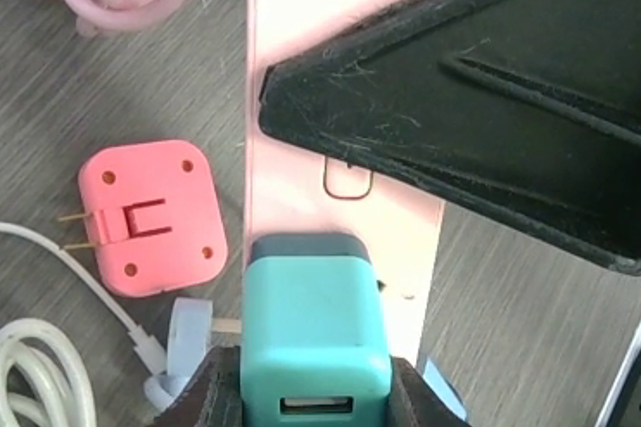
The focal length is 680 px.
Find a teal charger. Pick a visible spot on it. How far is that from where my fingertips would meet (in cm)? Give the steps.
Where the fingertips would meet: pixel (314, 365), depth ≈ 14.9 cm
Teal charger: pixel (315, 351), depth ≈ 11.7 cm
Forward = object depth − fingertip depth = 11.7 − 14.9 = -3.2 cm
Right of the fingertips ≈ 0.1 cm
Down from the fingertips ≈ -0.6 cm
Distance = √(forward² + right² + down²) = √((-3.2)² + 0.1² + (-0.6)²) = 3.3 cm
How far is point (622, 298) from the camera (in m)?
0.51
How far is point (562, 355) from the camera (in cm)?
46.5
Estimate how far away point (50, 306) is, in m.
0.28
